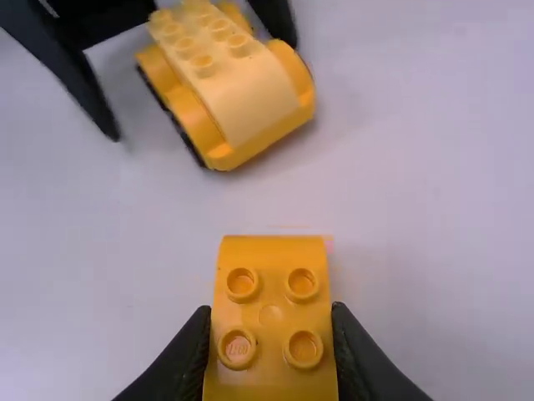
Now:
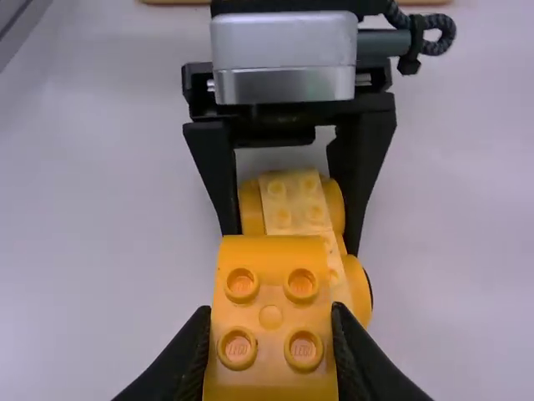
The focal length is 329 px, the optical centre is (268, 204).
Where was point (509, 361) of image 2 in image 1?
[487, 125]
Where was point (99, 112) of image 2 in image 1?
[14, 68]
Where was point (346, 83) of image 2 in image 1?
out of view
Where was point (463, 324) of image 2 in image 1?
[426, 110]
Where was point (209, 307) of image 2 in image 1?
on the gripper
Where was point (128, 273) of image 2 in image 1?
[59, 186]
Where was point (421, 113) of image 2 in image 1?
out of view
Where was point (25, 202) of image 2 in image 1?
out of view
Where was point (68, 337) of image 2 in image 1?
[6, 259]
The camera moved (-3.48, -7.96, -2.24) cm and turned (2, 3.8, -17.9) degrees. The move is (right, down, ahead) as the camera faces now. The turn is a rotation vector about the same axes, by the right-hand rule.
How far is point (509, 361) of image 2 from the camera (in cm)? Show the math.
In image 1: (487, 125)
Lens distortion: small
With the camera's turn undone = (487, 125) rotated by (-2, -3.8, 17.9) degrees = (467, 204)
Disparity in y = 204 − 361 = -157 px
Pixels from centre = 204 − 204 = 0 px
Depth = (focal length × move down − pixels from centre × move ahead) ÷ disparity = (329 × (-7.96) − 0 × (-2.24)) ÷ (-157) = (-2618.84 − 0) ÷ (-157) = -2618.84 ÷ (-157) = 16.7 cm
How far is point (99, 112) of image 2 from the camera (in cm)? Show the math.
In image 1: (14, 68)
Lens distortion: small
With the camera's turn undone = (14, 68) rotated by (-2, -3.8, 17.9) degrees = (38, -2)
Disparity in y = -2 − 112 = -114 px
Pixels from centre = -2 − 204 = -206 px
Depth = (focal length × move down − pixels from centre × move ahead) ÷ disparity = (329 × (-7.96) − (-206) × (-2.24)) ÷ (-114) = (-2618.84 − 461.44) ÷ (-114) = -3080.28 ÷ (-114) = 27.0 cm
